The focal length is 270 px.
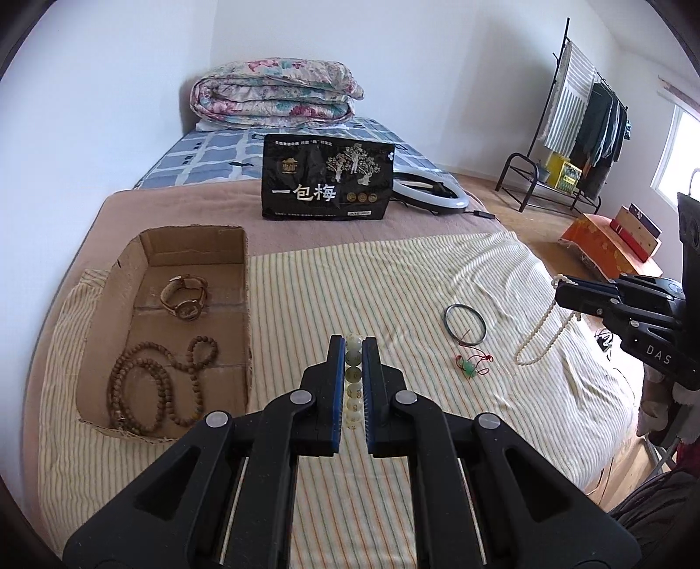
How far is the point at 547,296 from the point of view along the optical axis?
0.44 meters

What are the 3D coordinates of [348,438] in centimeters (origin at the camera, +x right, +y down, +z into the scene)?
(-0.2, 15.3, 22.1)

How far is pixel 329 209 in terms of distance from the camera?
473 millimetres

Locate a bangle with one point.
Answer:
[464, 319]

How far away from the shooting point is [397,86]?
4.566 feet

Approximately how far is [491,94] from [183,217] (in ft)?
7.08

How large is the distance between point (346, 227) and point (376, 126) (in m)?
1.12

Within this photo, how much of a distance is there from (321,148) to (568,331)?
1.840 feet

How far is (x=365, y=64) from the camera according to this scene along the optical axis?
4.111 feet

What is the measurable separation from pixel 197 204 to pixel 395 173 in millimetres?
518

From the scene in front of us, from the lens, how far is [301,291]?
34.6cm

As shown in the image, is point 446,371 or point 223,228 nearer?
point 446,371

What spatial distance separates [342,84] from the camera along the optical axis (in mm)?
911

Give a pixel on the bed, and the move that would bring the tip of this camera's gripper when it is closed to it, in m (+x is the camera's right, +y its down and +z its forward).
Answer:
(350, 280), offset (-0.001, -0.029, 0.247)

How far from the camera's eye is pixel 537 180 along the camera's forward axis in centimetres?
148.8

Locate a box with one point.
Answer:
[243,280]

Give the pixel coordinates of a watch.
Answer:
(186, 298)

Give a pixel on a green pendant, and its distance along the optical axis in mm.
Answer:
(471, 367), 295 mm

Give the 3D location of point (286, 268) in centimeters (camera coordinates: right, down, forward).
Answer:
(-9.1, -1.1, 37.3)

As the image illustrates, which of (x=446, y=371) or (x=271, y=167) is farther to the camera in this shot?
(x=271, y=167)

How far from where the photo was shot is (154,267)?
0.31 m

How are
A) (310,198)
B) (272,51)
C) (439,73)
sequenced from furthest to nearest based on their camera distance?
(439,73)
(272,51)
(310,198)

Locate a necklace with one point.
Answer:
(543, 332)
